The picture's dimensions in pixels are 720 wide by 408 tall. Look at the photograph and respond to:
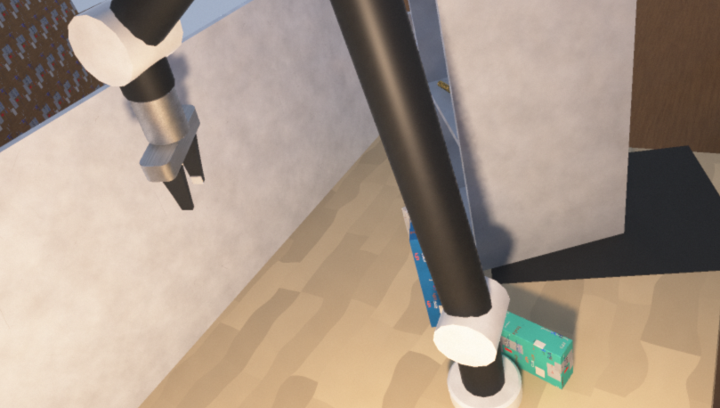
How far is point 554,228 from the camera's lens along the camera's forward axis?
38.95 inches

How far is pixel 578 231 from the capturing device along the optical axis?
1.00 metres

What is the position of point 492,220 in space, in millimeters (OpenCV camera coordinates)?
(240, 30, 961)

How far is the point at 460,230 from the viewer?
0.61 metres

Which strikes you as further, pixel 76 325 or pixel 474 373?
pixel 76 325

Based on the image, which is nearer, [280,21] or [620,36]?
[620,36]

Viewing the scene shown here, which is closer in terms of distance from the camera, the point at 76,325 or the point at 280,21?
the point at 76,325

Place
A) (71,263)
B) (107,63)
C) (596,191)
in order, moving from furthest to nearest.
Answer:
(596,191) > (71,263) > (107,63)

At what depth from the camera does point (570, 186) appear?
0.94m

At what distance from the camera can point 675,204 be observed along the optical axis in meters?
1.04

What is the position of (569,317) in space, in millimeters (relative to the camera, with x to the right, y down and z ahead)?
(352, 191, 897)

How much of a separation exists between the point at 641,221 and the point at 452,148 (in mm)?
400

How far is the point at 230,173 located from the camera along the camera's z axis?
108.4cm

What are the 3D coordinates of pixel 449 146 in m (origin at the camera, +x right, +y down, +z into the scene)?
(0.198, -0.126, 1.167)

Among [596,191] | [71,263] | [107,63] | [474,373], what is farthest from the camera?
[596,191]

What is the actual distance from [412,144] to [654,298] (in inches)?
23.43

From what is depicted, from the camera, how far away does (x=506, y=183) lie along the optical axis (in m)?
0.92

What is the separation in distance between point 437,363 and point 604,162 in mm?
448

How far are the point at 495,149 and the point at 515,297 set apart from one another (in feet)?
0.91

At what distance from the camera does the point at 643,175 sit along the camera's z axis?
1134mm

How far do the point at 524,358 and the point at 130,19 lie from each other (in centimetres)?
70.7

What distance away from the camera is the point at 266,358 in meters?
0.99

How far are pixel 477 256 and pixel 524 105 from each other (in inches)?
12.00
